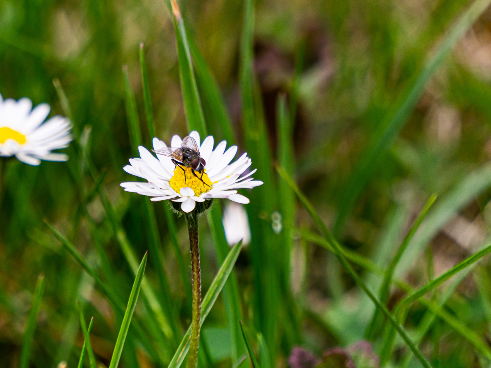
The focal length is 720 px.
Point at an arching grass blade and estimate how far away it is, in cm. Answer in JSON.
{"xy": [393, 266], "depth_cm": 12.1}
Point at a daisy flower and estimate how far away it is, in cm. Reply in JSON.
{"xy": [190, 171], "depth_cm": 10.7}
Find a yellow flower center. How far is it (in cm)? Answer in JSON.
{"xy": [190, 181], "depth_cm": 10.6}
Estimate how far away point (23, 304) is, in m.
0.152
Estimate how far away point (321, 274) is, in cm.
17.0
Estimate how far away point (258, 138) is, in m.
0.140
